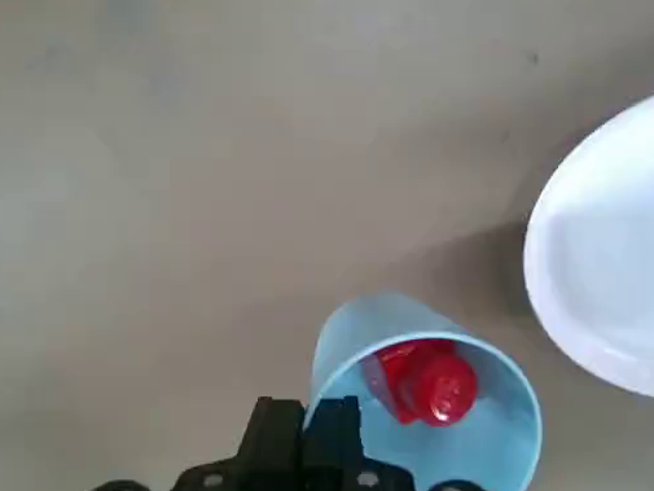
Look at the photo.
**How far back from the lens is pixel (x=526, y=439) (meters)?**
0.151 meters.

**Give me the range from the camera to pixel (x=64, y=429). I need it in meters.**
0.556 meters.

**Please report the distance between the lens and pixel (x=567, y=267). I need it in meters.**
0.288 meters.

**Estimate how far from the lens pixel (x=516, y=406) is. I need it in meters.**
0.157 meters.

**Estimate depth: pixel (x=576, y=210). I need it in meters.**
0.276 meters.

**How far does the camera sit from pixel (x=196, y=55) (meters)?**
0.333 meters.

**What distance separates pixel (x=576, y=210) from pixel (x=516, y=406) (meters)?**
0.160 meters.

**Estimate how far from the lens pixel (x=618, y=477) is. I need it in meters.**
0.345 meters.

